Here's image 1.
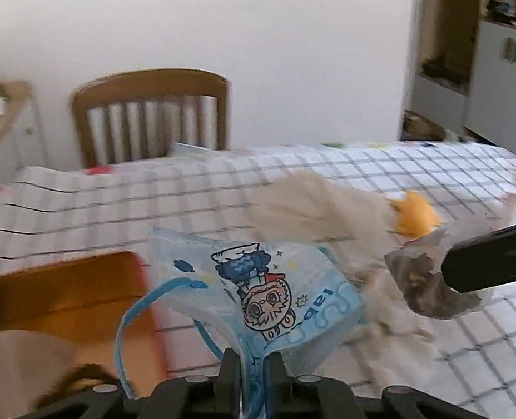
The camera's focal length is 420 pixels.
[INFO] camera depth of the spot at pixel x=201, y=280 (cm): 18
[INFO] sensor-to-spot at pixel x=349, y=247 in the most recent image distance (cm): 46
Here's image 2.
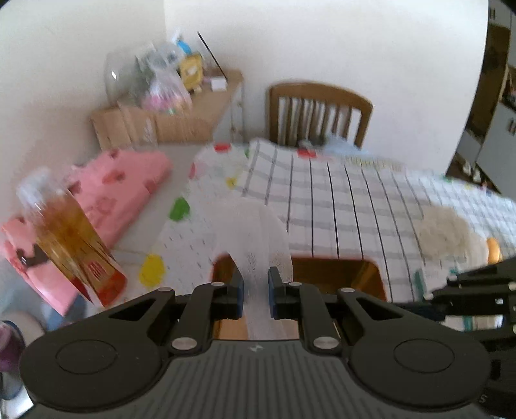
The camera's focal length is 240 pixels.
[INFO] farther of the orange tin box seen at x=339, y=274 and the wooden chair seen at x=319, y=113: wooden chair
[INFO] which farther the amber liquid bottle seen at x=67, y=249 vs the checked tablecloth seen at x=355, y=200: checked tablecloth
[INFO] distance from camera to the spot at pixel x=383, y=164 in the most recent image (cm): 51
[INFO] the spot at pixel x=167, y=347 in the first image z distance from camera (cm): 33
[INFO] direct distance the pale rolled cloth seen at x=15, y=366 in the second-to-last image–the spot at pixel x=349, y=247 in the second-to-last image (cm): 36
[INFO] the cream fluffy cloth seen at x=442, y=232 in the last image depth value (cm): 32
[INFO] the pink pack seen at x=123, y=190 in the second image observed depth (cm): 40
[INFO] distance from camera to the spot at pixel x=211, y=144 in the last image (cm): 55
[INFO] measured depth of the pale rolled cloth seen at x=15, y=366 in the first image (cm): 26
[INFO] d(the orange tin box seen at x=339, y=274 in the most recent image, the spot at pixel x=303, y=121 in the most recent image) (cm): 95
